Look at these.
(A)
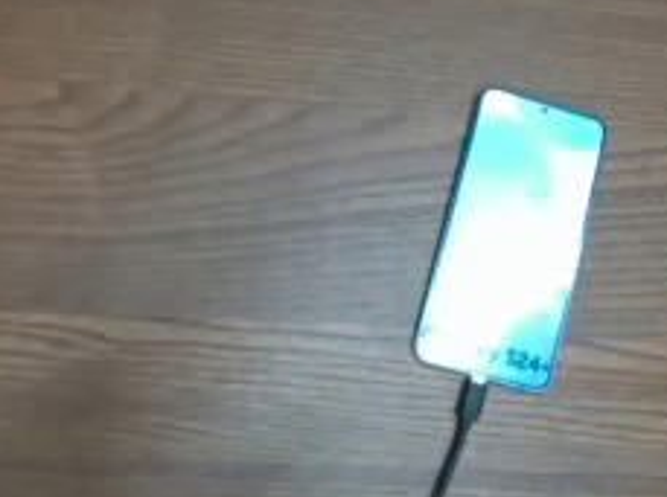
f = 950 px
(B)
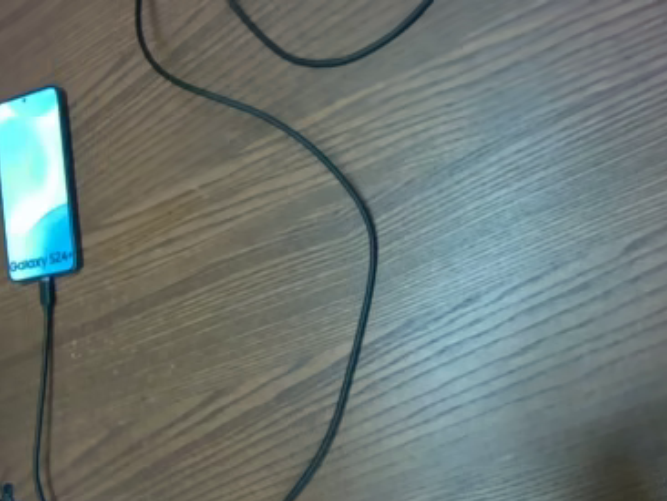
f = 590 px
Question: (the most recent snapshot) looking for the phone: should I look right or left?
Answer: Left

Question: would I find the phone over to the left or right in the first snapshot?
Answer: Right

